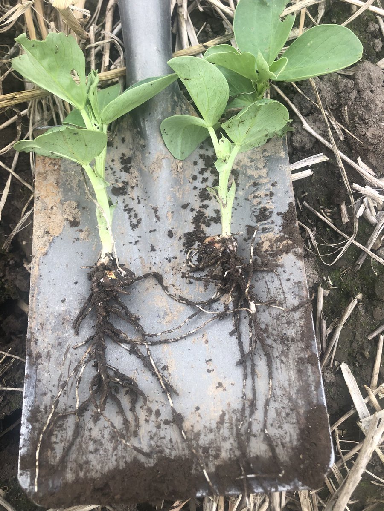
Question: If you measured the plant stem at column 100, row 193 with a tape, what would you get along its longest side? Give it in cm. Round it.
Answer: 10 cm.

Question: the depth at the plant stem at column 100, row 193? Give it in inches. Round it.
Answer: 11 in.

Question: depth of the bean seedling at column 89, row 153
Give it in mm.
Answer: 270 mm.

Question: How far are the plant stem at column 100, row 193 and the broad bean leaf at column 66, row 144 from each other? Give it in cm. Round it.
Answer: 4 cm.

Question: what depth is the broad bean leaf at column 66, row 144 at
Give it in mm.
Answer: 261 mm.

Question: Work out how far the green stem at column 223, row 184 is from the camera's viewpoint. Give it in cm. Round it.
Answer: 29 cm.

